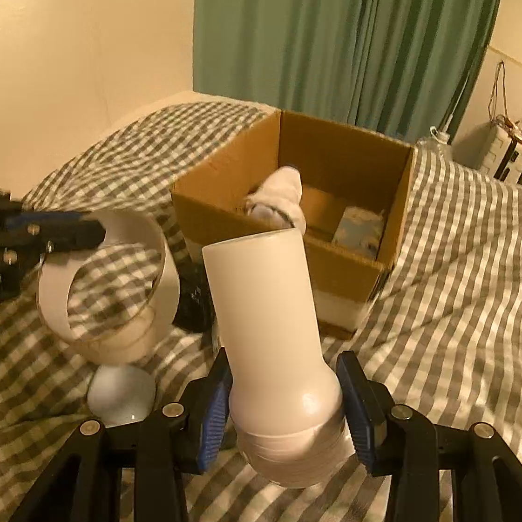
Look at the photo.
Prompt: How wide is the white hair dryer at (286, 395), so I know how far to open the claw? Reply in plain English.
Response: It's about 3.0 cm across.

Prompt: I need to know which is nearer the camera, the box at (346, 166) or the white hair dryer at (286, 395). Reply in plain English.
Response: Going with the white hair dryer.

